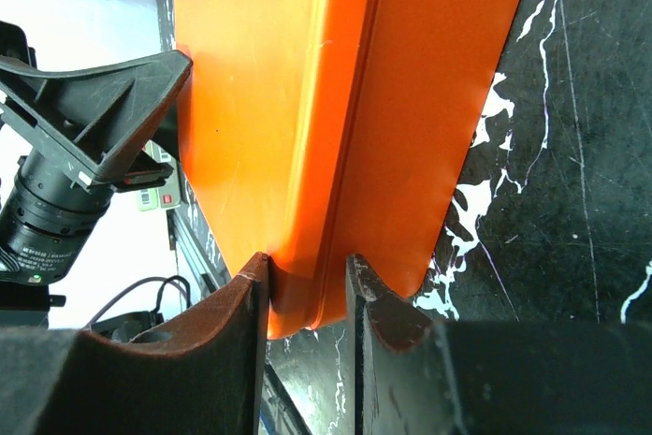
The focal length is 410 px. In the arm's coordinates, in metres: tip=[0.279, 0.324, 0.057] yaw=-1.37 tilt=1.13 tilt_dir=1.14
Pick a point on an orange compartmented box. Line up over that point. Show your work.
Orange compartmented box: pixel (332, 100)
Where the gripper would land: (422, 234)
Gap right in the picture ~ 0.020 m, ignoring height (the point only appears left of the landing spot because of the viewpoint)
Gap up in the picture ~ 0.058 m
Picture right, in the arm's axes = (cos(yaw), sin(yaw)) = (cos(-1.37), sin(-1.37)) = (0.199, -0.980)
Picture up, in the arm's axes = (-sin(yaw), cos(yaw)) = (0.980, 0.199)
Move = gap right * picture right + gap up * picture up = 0.020 * (0.199, -0.980) + 0.058 * (0.980, 0.199) = (0.061, -0.008) m
Goal = tip + move = (0.279, 0.324) + (0.061, -0.008) = (0.340, 0.316) m
Distance to move = sqrt(0.061**2 + (-0.008)**2) = 0.062 m
Lined up to begin with (within 0.02 m)? 0.062 >= 0.02, so no
